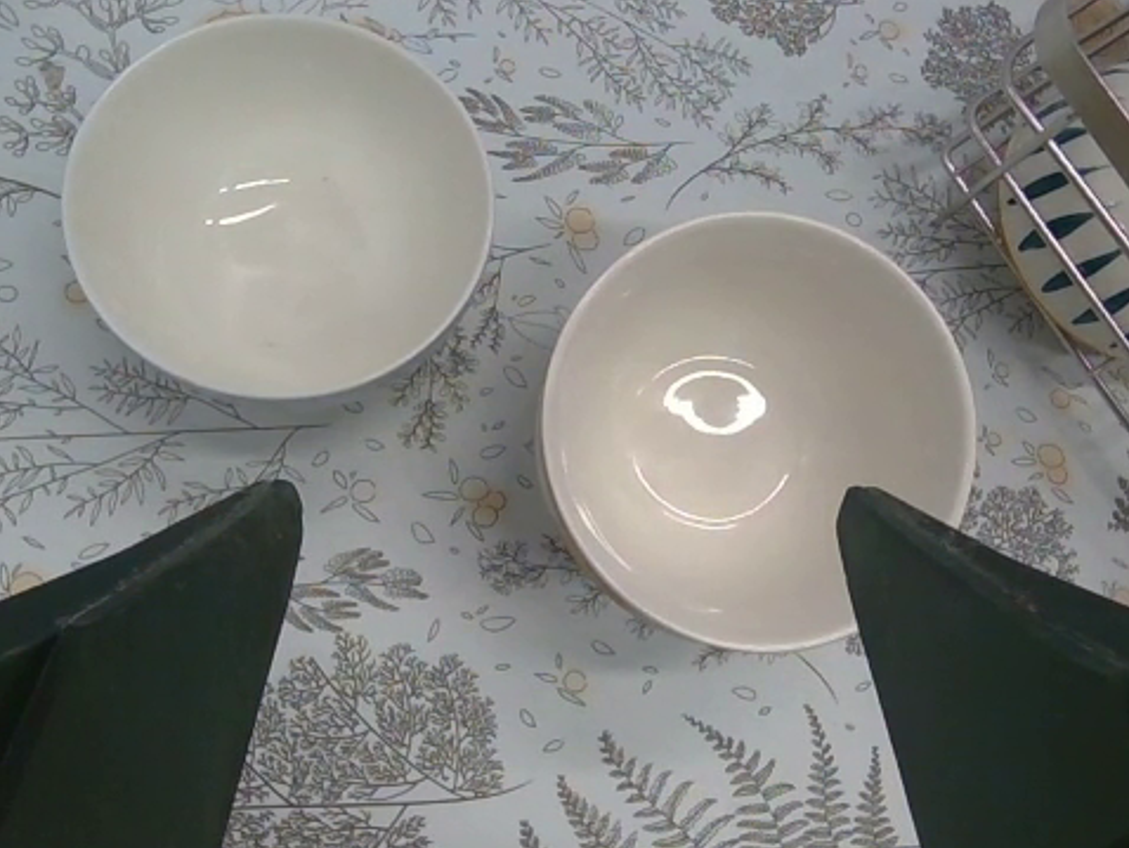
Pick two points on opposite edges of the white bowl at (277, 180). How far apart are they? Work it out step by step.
Real span ≈ 11.6 cm
Edges: (64, 207), (490, 207)
Apparent span = 490 − 64 = 426 px
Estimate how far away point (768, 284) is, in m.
0.274
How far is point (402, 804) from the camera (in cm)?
28.9
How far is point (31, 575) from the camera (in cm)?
28.6
